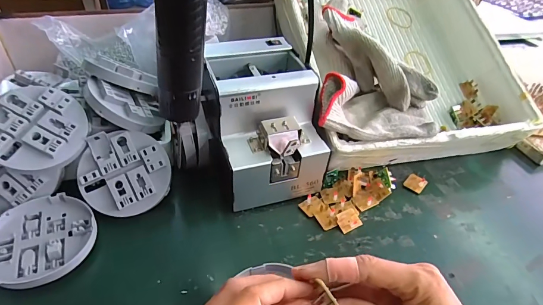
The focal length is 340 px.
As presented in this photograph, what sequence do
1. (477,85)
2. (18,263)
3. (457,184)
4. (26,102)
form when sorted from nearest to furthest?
(18,263), (26,102), (457,184), (477,85)

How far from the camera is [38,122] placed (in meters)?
0.376

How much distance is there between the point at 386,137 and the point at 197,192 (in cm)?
25.4

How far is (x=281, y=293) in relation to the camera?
0.740 feet

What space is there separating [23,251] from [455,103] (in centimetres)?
62.3

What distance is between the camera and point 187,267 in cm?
36.3

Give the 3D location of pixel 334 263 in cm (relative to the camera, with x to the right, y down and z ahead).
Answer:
(4.3, 7.7, 23.3)

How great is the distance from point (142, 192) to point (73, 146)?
94mm

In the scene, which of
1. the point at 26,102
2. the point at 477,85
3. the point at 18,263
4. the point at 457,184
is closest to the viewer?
the point at 18,263

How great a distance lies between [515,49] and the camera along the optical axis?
83.7cm

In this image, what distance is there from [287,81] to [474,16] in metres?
0.396

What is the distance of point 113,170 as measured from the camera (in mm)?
397

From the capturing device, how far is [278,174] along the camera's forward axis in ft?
1.300

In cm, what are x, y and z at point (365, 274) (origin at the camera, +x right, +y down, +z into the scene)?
(6.3, 8.3, 22.8)

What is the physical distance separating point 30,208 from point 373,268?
38.1 cm

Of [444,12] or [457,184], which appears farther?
[444,12]

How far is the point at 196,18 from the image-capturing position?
0.238 meters

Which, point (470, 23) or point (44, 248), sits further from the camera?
point (470, 23)

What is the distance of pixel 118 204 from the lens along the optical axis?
0.388m

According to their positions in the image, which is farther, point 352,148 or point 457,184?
point 457,184

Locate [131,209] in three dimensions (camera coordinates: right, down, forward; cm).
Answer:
(-16.6, 6.8, 39.6)

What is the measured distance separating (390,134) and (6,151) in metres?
0.446

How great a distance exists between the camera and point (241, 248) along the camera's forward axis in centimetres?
38.5
